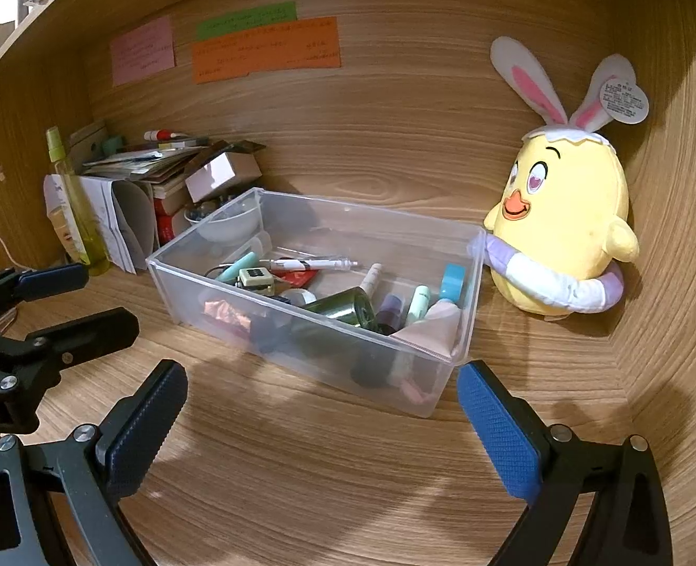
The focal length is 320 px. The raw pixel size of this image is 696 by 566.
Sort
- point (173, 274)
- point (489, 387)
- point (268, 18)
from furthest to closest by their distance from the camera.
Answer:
point (268, 18), point (173, 274), point (489, 387)

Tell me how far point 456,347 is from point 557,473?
0.388 feet

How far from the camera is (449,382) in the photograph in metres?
0.239

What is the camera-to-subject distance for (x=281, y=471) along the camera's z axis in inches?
7.18

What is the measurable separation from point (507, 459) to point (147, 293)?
0.382m

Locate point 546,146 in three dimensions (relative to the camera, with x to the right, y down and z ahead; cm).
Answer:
(17.3, -11.4, 22.4)

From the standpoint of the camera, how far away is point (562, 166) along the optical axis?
209mm

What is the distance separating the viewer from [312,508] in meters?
0.162

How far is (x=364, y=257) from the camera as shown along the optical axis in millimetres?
349

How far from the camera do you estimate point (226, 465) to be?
7.19 inches

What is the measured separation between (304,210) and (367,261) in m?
0.087

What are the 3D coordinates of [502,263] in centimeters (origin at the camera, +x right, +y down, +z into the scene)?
(12.4, -1.5, 23.9)

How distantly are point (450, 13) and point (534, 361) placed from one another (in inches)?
13.93

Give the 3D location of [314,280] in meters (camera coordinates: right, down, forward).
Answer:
(-0.035, -0.002, 0.338)

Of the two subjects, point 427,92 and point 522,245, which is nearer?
point 522,245

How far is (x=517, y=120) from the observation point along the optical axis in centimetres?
29.6

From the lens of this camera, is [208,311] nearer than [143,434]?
No

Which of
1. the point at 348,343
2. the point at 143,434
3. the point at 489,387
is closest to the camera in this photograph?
the point at 143,434

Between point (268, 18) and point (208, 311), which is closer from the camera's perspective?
point (208, 311)

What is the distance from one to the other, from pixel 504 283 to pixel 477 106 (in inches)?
7.73

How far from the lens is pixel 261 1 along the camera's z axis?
268mm

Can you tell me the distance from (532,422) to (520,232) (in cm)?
21.1

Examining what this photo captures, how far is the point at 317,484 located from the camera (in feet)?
0.577
